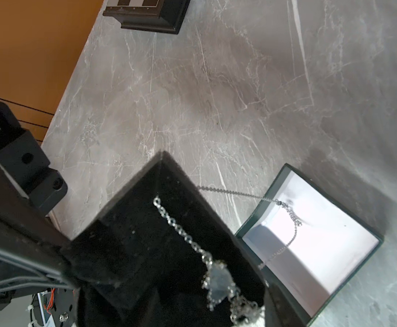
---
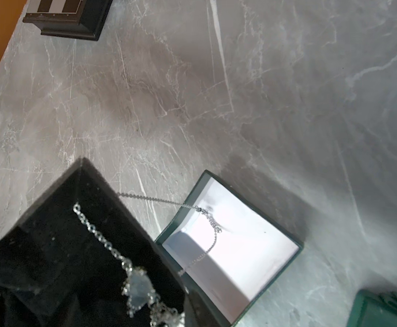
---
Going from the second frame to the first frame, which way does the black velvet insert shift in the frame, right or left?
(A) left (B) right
(B) right
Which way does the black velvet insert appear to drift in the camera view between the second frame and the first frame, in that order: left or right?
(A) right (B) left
(A) right
